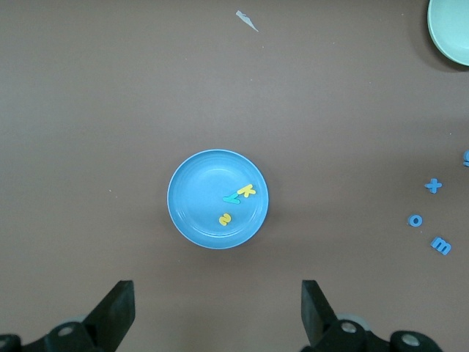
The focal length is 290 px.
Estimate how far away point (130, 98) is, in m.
0.557
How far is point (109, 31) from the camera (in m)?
0.543
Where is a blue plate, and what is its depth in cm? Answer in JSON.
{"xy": [206, 183], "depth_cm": 56.8}
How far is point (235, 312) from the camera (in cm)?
60.4
